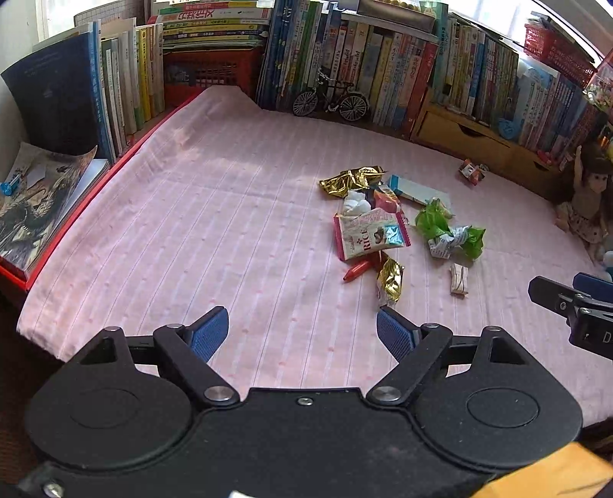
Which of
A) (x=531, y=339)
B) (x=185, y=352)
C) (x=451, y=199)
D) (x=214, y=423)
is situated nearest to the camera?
(x=214, y=423)

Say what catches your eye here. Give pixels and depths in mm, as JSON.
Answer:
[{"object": "crumpled green wrapper", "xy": [448, 232], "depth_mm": 370}, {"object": "small white packet", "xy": [459, 279], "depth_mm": 346}, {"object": "gold wrapper", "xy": [390, 282], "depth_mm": 309}, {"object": "pink bed cover", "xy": [215, 230], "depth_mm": 356}, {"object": "pink rice snack bag", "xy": [370, 236], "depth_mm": 344}, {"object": "white-and-blue box", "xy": [418, 190], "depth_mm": 466}]

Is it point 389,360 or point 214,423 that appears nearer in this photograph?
point 214,423

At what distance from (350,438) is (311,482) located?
13mm

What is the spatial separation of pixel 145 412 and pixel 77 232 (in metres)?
0.33

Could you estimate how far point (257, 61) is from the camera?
51.9cm

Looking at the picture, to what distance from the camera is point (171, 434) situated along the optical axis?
1.69 inches

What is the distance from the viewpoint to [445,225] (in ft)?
1.23

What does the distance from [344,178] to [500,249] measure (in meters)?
0.30

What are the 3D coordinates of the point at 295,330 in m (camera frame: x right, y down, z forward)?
(-0.010, 0.093, 0.289)

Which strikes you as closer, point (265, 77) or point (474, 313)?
point (474, 313)

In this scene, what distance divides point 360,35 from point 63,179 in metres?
0.61

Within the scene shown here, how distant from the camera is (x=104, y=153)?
1.209 ft

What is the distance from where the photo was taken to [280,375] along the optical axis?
25.8cm

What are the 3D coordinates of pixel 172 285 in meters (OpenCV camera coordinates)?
(-0.150, 0.050, 0.299)

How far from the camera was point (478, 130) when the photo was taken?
0.54 meters

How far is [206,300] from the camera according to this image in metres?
0.29

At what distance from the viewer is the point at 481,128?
1.770 feet
